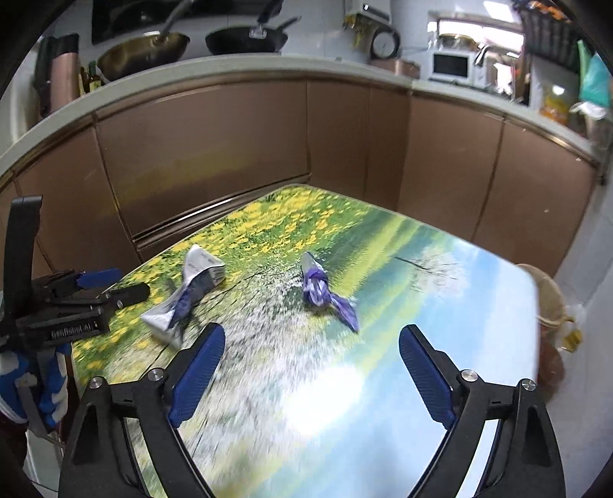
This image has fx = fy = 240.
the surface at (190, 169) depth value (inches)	19
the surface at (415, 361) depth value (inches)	3
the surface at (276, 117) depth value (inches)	22
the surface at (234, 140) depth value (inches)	21
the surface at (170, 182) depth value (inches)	18
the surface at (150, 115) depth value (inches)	14
